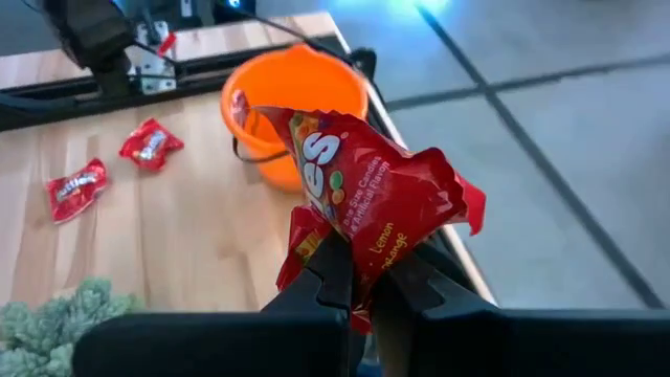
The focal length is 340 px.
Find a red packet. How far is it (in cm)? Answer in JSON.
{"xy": [73, 190], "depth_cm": 44.1}
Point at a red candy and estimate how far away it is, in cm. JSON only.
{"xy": [152, 141], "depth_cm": 48.9}
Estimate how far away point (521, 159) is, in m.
1.642
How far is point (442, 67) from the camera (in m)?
2.005
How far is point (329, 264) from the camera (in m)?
0.077
